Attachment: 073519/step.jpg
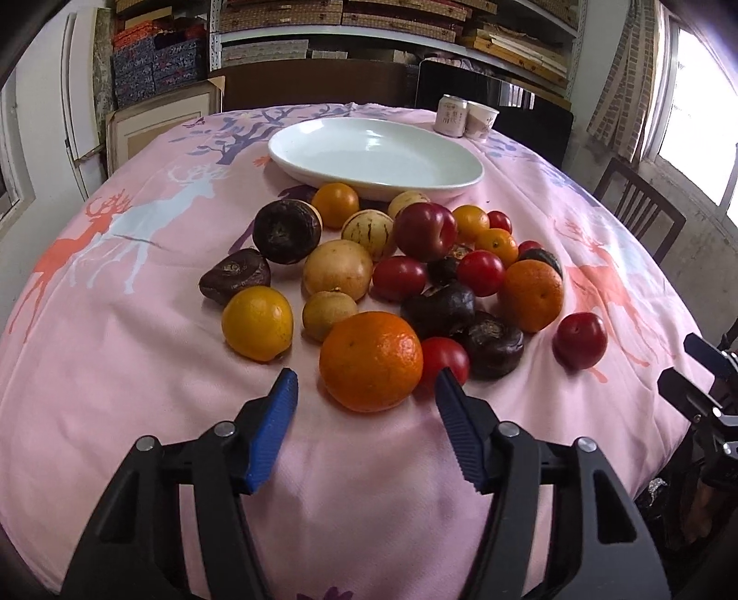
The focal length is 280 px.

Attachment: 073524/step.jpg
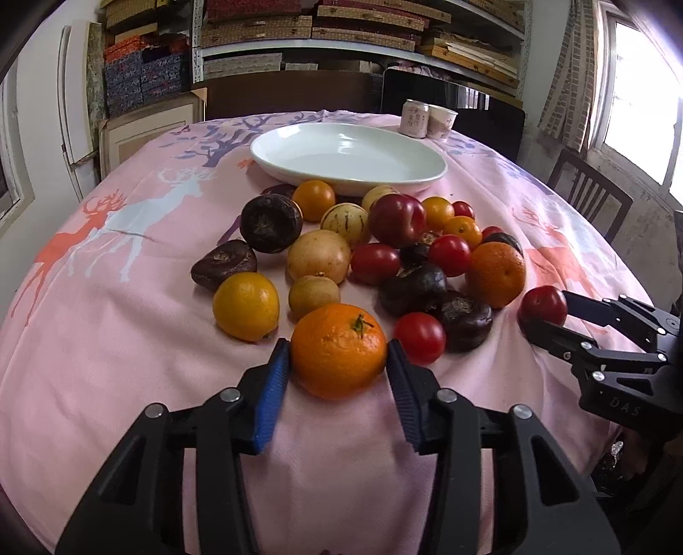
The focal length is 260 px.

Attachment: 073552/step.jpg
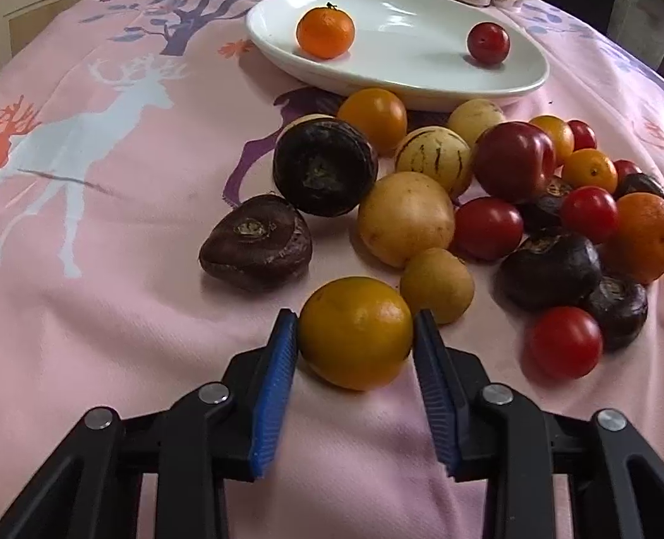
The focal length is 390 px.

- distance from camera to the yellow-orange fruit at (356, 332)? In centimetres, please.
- 11.2 centimeters
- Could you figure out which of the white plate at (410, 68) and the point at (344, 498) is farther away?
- the white plate at (410, 68)
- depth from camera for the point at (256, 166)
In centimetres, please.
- 20.1 centimeters
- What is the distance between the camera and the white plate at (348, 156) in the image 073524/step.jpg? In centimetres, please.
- 35.4 centimeters
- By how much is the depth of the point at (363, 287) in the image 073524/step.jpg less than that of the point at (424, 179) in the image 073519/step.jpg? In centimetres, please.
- 12.4 centimeters
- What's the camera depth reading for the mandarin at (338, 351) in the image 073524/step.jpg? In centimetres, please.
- 10.1 centimeters
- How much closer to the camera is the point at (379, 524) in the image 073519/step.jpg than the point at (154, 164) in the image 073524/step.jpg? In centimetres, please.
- 25.2 centimeters
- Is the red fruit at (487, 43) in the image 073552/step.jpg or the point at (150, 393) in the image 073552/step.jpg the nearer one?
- the point at (150, 393) in the image 073552/step.jpg
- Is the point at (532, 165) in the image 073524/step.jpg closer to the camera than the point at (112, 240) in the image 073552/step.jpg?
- nope
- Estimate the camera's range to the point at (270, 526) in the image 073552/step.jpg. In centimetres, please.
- 9.7 centimeters
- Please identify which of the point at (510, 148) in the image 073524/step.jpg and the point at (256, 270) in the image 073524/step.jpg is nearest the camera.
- the point at (256, 270) in the image 073524/step.jpg
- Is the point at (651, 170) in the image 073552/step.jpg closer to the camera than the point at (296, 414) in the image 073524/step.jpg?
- nope
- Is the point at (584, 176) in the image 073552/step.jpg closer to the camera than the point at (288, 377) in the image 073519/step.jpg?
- nope
